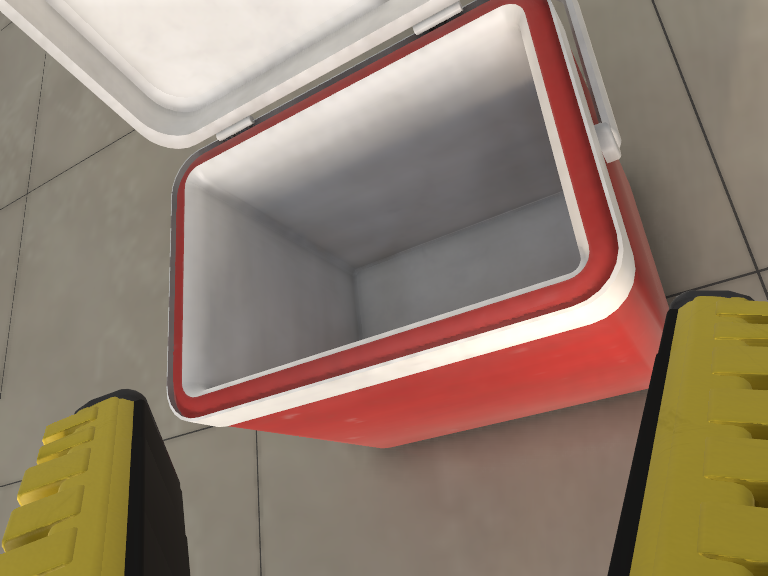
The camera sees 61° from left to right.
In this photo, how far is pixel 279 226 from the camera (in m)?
0.69

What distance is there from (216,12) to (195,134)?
11.0 cm

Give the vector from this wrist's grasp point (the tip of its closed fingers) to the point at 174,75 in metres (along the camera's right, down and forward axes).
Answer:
(-0.195, -0.217, 0.453)

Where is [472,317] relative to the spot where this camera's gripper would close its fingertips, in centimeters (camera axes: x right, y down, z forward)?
(5.1, -0.6, 26.9)

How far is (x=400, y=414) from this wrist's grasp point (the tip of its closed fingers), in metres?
0.45

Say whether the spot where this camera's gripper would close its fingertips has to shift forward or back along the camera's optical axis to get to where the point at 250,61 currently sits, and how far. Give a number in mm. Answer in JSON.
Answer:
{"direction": "forward", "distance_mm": 440}

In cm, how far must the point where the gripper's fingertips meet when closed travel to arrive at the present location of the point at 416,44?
42.3

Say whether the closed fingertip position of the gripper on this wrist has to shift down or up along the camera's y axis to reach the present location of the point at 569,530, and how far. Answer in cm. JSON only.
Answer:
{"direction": "down", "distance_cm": 20.4}

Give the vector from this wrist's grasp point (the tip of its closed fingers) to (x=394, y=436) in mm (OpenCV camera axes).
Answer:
(7, 129, 535)

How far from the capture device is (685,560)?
0.221 feet

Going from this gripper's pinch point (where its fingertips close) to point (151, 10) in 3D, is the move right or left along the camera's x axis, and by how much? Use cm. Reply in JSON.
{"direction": "left", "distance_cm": 19.8}

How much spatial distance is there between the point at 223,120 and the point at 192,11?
0.300 feet

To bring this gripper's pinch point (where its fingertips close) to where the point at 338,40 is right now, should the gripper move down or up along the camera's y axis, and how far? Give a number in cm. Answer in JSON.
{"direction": "up", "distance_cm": 22.8}

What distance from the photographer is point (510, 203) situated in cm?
70.3

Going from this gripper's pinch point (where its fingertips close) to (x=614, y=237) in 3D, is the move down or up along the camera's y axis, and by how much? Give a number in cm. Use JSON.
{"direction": "up", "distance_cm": 5.4}

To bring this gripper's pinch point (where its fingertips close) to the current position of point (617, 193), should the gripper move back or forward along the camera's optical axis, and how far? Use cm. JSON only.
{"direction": "forward", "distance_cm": 32.6}

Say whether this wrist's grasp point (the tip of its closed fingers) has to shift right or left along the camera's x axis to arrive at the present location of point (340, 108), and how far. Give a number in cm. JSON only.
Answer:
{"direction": "left", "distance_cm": 4.0}

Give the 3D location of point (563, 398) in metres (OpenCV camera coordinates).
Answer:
(0.166, 0.102, 0.603)

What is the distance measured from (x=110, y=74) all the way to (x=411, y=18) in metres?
0.27

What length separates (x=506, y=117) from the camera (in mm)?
573
